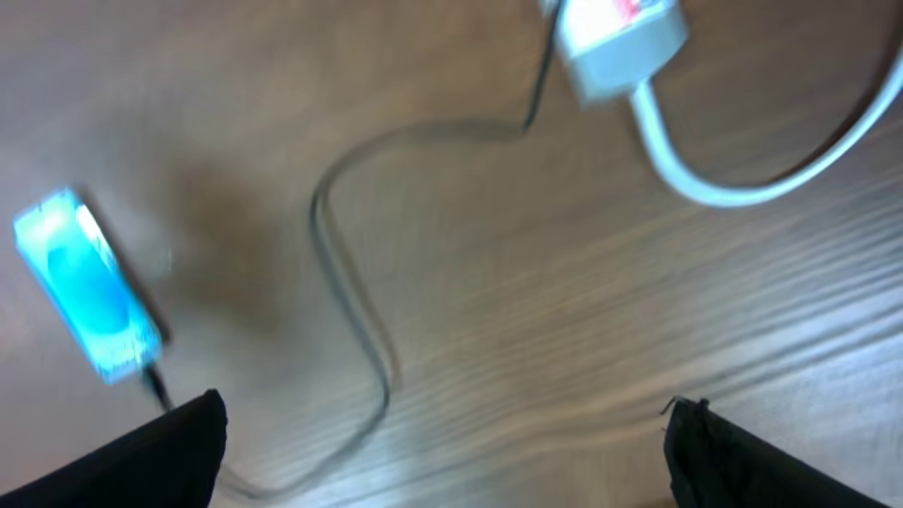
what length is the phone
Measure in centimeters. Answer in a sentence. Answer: In the real world, the longest dimension of the phone is about 15.5 cm.
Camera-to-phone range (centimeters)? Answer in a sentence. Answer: The image puts the phone at a depth of 36.3 cm.
